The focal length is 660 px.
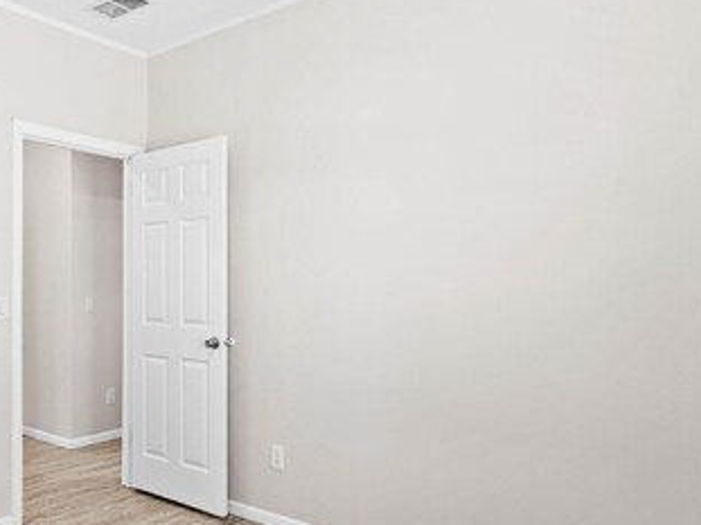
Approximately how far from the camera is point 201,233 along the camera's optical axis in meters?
3.52

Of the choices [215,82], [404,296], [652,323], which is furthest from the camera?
[215,82]

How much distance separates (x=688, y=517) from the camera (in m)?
2.42

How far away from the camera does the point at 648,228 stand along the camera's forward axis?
2.52 meters

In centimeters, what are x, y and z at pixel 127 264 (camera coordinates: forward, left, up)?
(383, 137, -1)

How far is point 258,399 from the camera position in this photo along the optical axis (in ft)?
11.3

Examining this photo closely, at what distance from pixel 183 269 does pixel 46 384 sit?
2.13 meters

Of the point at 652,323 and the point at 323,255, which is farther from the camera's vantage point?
the point at 323,255

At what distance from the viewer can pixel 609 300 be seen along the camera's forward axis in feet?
8.45

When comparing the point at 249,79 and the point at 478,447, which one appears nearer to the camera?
the point at 478,447

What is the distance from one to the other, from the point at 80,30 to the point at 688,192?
2977 millimetres

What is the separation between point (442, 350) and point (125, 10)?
2.33 metres

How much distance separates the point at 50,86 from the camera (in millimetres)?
3349

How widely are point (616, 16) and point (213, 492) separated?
9.19 ft

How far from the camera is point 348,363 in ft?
10.4

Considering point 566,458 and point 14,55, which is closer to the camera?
point 566,458

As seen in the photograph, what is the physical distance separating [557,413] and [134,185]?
2579 mm

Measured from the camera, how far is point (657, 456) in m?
2.48

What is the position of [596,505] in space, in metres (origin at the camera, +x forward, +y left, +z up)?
(2.57, -0.87, -0.90)

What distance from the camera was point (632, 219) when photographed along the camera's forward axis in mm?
2551

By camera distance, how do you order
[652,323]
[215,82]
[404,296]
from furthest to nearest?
[215,82]
[404,296]
[652,323]

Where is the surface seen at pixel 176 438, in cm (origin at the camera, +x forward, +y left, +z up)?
(359, 100, -101)

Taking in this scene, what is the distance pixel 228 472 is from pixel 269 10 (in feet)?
8.08
